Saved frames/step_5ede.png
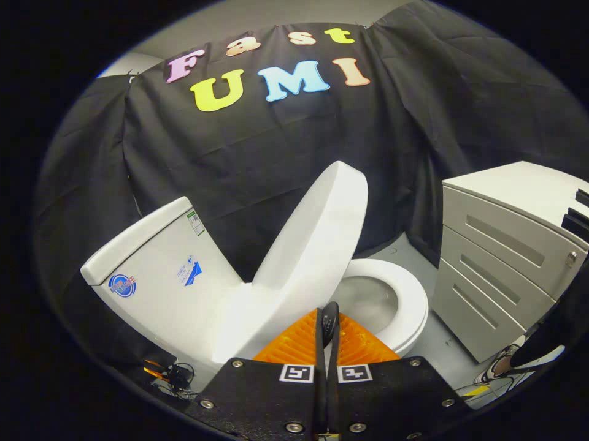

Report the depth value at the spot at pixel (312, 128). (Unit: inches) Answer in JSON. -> {"value_in": 36.1}
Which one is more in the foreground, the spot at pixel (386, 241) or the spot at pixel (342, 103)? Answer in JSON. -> {"value": "spot at pixel (342, 103)"}
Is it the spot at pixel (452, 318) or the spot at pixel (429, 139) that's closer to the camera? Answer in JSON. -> {"value": "spot at pixel (452, 318)"}
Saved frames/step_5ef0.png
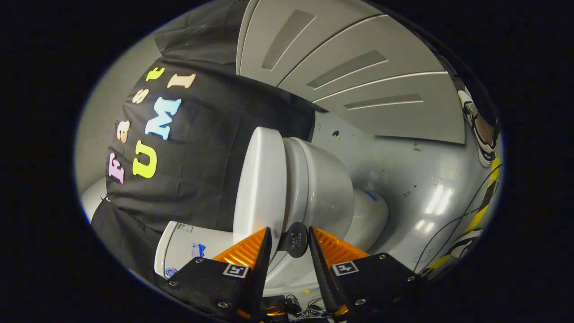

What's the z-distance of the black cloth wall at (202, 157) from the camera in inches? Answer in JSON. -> {"value_in": 34.4}
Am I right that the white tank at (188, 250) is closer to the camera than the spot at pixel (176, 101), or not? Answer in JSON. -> {"value": true}
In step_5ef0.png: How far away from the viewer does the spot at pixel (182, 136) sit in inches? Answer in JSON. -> {"value_in": 31.7}
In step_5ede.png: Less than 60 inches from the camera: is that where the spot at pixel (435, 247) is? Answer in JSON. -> {"value": true}
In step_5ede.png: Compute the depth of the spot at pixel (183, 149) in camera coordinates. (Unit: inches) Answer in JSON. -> {"value_in": 36.1}
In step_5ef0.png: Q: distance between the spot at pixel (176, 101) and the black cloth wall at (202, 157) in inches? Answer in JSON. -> {"value_in": 22.4}
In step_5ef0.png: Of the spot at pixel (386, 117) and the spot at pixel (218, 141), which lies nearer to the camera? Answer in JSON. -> {"value": "spot at pixel (386, 117)"}
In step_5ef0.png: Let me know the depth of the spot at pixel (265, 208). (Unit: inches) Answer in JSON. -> {"value_in": 5.6}
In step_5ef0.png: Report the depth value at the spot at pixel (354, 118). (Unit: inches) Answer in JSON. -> {"value_in": 13.9}
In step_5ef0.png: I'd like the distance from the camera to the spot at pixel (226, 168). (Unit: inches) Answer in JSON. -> {"value_in": 36.8}
